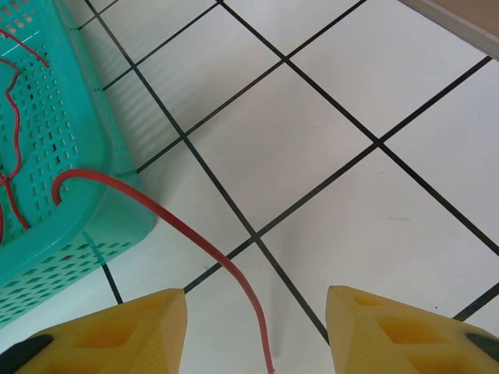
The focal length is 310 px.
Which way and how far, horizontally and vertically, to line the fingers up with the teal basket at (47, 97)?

left: 7.7 inches; up: 0.8 inches

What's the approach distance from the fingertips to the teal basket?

around 9.1 inches

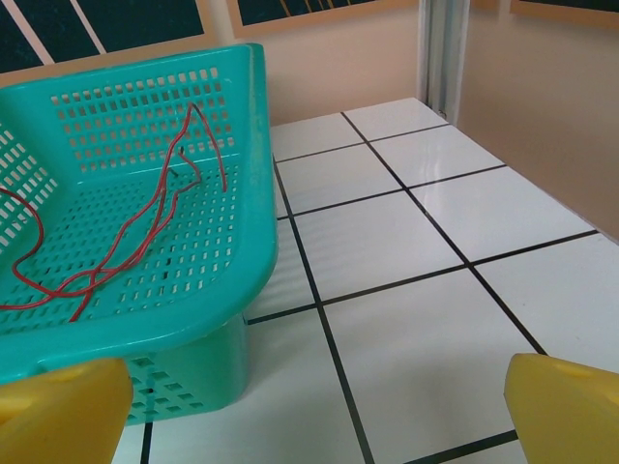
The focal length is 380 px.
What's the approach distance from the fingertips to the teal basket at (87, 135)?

around 12.7 inches

